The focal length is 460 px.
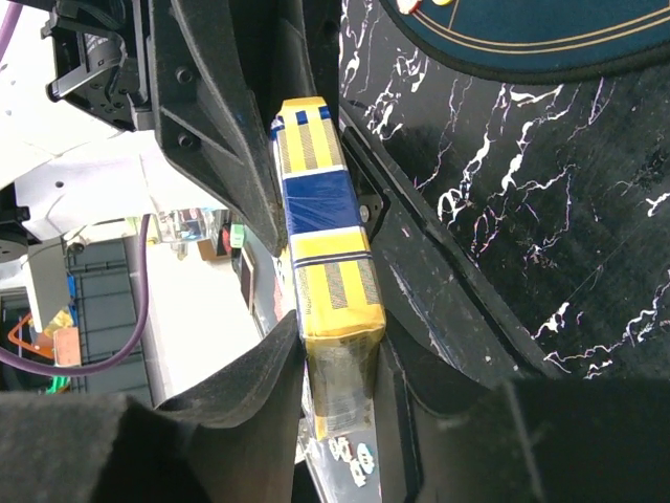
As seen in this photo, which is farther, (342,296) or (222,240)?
(222,240)

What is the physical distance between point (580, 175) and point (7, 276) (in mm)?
3426

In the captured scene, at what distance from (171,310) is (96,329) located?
1.606ft

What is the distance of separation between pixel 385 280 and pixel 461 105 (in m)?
0.211

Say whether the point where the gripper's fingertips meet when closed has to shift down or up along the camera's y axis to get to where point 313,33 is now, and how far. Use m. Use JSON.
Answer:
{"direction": "up", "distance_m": 0.104}

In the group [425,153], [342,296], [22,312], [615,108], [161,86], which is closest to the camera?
[342,296]

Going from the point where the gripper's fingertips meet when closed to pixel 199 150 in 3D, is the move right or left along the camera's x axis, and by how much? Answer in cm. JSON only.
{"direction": "left", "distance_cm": 6.0}

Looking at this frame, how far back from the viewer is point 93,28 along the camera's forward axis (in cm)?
24.6

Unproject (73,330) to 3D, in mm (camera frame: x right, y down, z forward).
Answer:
(-1373, 417, 2396)

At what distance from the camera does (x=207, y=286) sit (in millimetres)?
2288

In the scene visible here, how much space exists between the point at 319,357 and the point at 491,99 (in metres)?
0.293

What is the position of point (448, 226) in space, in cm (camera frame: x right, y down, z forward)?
(10.1, -2.2, 40.1)

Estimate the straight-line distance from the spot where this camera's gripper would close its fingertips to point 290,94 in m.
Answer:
0.091

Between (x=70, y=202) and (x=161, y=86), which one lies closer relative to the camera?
(x=161, y=86)

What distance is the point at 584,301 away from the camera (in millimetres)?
293

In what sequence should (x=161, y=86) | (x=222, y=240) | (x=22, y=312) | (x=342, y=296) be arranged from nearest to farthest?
(x=342, y=296), (x=161, y=86), (x=222, y=240), (x=22, y=312)

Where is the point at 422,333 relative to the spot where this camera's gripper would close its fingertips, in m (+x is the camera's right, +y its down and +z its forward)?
(0.087, 0.062, 0.307)

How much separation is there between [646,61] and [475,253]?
0.588 ft

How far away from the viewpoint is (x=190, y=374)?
225.2 cm

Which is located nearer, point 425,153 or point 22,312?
point 425,153

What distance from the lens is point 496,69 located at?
0.326m

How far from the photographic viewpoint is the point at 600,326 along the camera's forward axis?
28.5cm

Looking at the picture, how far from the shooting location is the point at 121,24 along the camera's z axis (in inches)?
9.93

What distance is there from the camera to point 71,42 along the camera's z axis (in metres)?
0.279

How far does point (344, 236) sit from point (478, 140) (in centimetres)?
27.0

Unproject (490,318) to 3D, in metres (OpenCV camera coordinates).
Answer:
(0.130, 0.056, 0.377)

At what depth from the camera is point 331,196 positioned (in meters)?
0.134
